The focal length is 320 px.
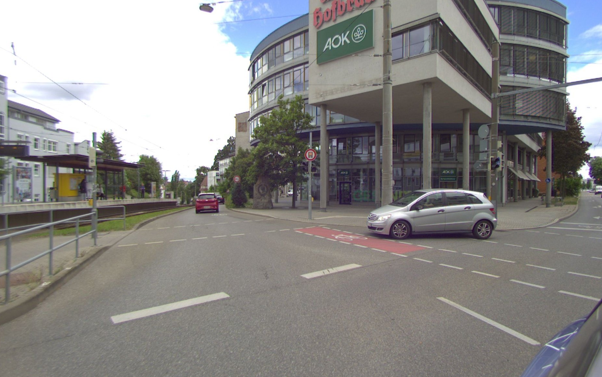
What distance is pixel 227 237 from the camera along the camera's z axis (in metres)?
10.2

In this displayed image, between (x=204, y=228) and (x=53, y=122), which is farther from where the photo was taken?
(x=53, y=122)

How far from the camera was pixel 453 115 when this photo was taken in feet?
82.8

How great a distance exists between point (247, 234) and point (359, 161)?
22165 mm

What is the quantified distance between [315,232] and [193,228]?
16.3 feet

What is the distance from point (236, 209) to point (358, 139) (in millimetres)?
17890

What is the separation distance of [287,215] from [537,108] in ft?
81.1

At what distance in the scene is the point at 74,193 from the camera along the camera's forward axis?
22892mm

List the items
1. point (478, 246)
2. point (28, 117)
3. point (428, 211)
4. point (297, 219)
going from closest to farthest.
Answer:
1. point (478, 246)
2. point (428, 211)
3. point (297, 219)
4. point (28, 117)

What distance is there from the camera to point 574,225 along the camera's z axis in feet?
46.1

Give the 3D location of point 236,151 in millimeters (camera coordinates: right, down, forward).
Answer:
(-13074, -7250, 65369)

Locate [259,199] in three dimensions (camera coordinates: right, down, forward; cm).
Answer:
(-337, 81, 2605)

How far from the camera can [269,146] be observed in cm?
2349

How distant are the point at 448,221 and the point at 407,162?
2083 cm

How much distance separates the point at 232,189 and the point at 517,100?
25.5 meters

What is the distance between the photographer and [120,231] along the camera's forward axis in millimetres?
11563

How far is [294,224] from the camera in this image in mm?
14040

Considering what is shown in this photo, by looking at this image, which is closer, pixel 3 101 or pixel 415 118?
pixel 415 118

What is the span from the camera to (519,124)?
28.7 m

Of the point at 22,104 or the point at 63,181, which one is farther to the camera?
the point at 22,104

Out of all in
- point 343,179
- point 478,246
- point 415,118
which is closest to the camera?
point 478,246

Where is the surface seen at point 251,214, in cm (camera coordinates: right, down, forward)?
(-302, 155, 1955)

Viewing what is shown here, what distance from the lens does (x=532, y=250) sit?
8.06 metres
